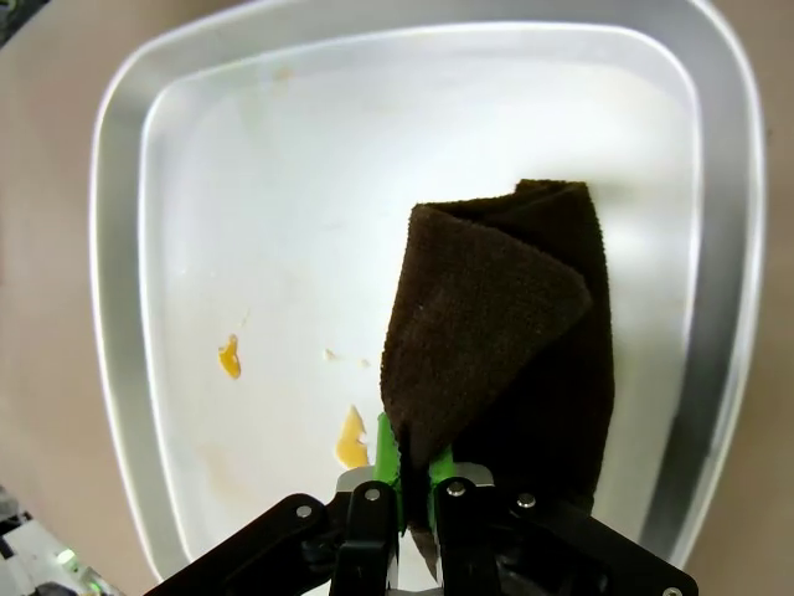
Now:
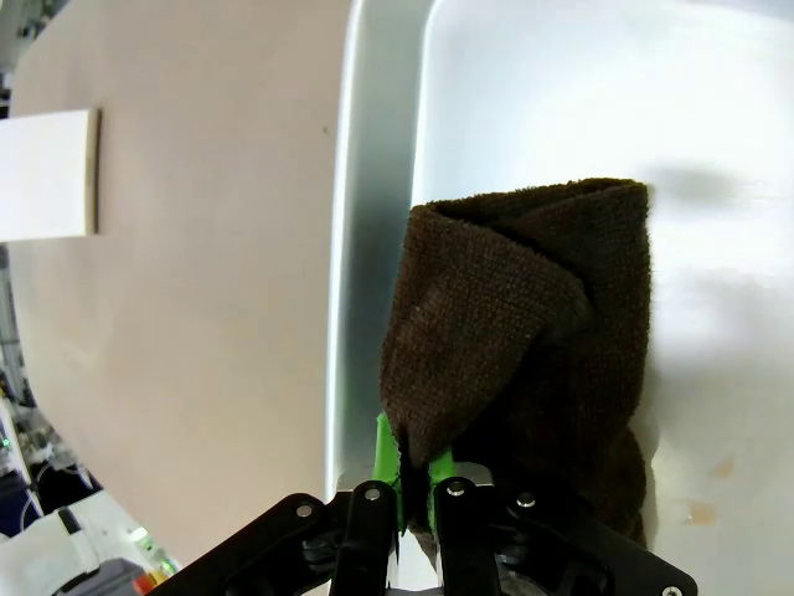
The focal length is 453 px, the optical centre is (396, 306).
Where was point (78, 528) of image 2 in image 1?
[12, 553]
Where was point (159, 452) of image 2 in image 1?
[51, 461]
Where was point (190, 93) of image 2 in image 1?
[41, 183]
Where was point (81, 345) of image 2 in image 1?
out of view
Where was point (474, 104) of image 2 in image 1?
[166, 189]
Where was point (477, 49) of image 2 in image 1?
[167, 150]
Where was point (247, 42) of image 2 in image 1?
[68, 147]
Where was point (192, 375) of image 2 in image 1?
[60, 391]
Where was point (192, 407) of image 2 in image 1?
[63, 417]
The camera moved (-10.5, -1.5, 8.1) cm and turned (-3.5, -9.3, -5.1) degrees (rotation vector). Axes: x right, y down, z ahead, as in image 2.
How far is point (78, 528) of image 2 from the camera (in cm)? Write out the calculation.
In image 1: (12, 553)
Lens distortion: too large to triangulate
Depth by eye ≈ 52.3 cm
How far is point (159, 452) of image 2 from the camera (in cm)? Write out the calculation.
In image 1: (51, 461)
Lens distortion: too large to triangulate
Depth by eye ≈ 32.5 cm
